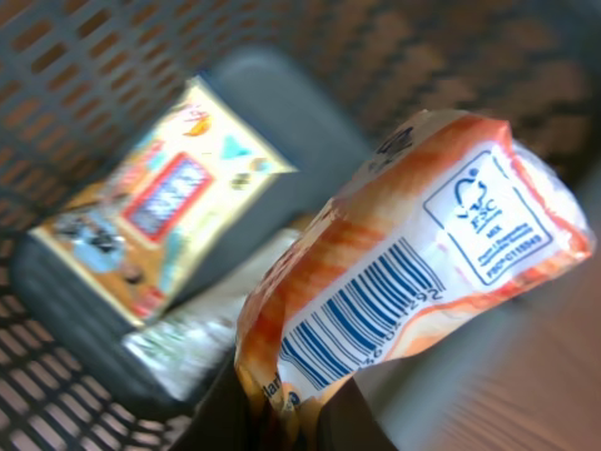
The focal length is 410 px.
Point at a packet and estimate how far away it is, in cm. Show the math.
Location: (134, 232)
Edge pixels: (87, 281), (242, 120)
Size in pixels = sqrt((242 - 87)^2 + (281 - 120)^2) = 223 px
Actual size: about 21.3 cm
Depth = focal length * actual size / size in pixels = 410 * 21.3 / 223 = 39.2 cm
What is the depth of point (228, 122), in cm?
40.3
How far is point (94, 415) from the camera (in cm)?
32.7
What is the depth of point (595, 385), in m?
0.488
